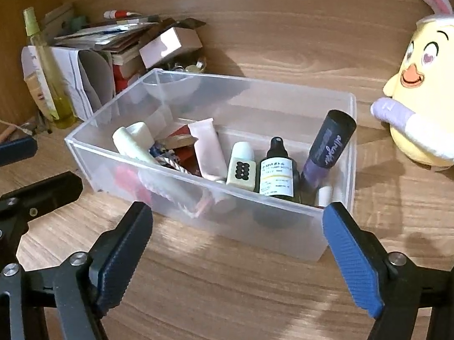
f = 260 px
Side to side, the width of the black cap at x=327, y=151 is about 2.5 centimeters.
Of the black cap at x=327, y=151 and the pale pink tube at x=207, y=151, the camera is farther from the pale pink tube.
The estimated distance from the yellow label at x=276, y=172 to the black cap at x=327, y=151 is 4.6 centimeters.
The yellow label at x=276, y=172 lies at roughly 21.5 centimeters from the camera.
The estimated depth of the yellow chick toy at x=446, y=100 from the camera is 18.6 centimeters.
